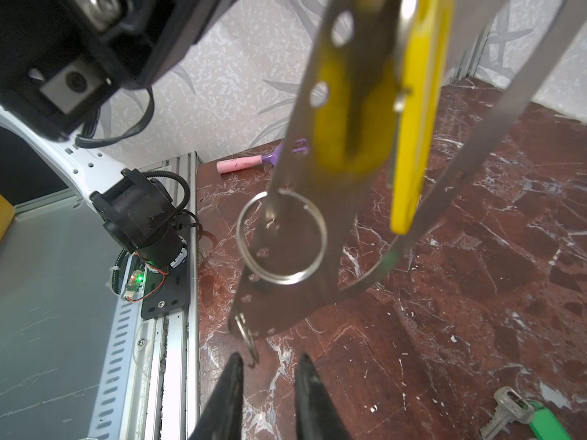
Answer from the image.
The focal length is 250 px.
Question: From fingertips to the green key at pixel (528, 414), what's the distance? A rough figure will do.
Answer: approx. 11 inches

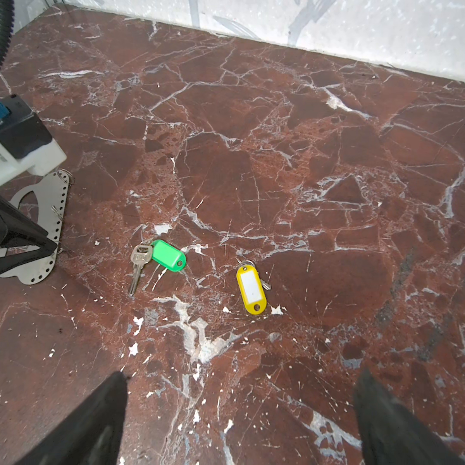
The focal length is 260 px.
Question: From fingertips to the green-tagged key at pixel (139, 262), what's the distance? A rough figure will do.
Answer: approx. 9 inches

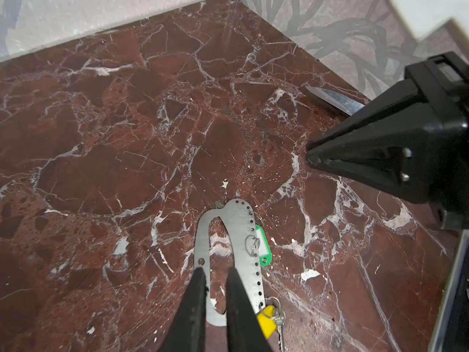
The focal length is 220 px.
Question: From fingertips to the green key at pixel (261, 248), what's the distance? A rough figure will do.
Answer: approx. 9 inches

